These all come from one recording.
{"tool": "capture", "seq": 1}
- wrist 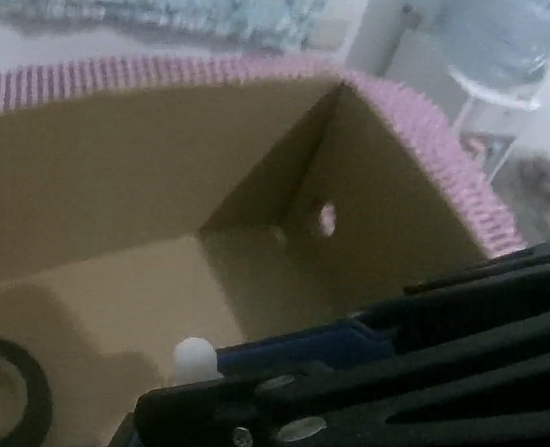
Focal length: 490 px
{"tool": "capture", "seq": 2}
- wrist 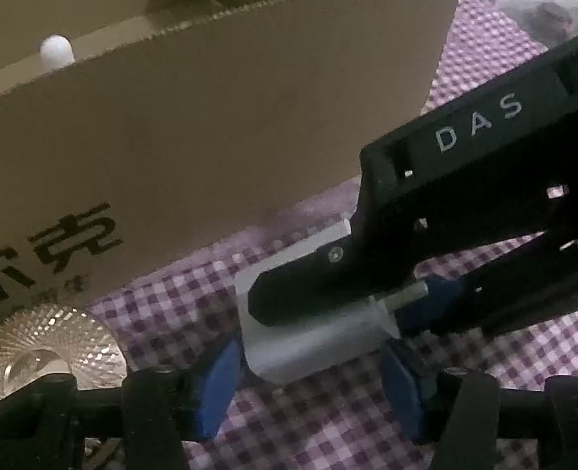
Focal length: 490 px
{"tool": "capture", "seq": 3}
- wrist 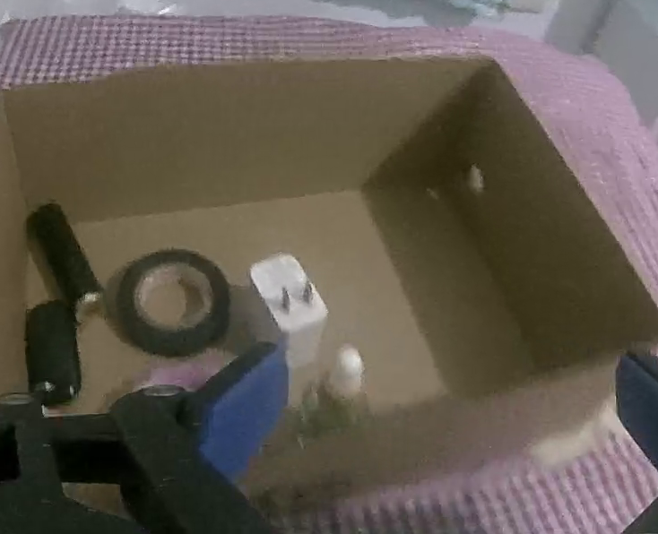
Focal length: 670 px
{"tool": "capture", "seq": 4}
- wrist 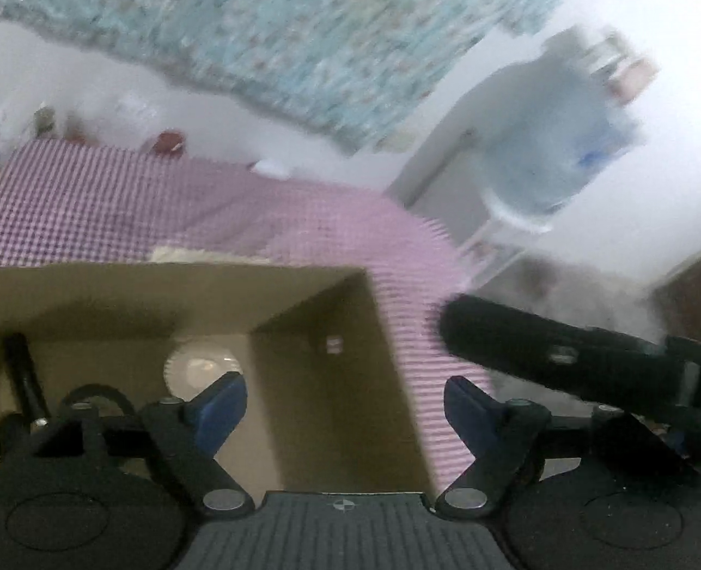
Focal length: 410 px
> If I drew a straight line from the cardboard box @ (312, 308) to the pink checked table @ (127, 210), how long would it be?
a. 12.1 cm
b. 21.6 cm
b
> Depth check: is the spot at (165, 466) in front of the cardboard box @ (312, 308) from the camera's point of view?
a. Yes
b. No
a
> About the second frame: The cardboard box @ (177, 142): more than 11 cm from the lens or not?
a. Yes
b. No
a
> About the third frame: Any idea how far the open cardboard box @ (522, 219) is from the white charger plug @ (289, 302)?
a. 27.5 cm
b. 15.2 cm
b
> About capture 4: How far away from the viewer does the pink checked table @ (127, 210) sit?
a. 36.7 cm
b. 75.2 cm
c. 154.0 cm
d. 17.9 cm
a
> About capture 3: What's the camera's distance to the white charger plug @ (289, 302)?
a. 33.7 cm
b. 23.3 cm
a
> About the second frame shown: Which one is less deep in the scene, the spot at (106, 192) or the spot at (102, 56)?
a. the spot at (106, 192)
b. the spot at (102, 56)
b
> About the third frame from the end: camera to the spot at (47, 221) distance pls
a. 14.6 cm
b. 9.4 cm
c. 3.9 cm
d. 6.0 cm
a
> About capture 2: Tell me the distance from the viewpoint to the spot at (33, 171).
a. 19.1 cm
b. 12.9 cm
b
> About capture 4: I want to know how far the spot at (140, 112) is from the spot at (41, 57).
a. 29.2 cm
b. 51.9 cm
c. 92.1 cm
a
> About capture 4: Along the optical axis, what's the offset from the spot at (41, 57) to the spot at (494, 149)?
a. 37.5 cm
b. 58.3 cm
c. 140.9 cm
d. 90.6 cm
a
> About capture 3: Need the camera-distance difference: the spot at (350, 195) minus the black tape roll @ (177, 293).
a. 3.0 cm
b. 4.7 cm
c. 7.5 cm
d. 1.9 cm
c
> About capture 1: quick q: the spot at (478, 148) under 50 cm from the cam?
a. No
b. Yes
a
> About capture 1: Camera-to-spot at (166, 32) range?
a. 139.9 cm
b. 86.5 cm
b
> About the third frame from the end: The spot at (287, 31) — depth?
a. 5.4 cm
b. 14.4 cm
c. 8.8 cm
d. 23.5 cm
b
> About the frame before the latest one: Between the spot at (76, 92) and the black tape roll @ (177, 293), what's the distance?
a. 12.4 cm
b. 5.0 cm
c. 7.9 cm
a
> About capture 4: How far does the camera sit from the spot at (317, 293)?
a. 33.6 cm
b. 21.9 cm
a
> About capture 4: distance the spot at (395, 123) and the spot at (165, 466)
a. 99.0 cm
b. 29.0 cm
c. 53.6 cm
a
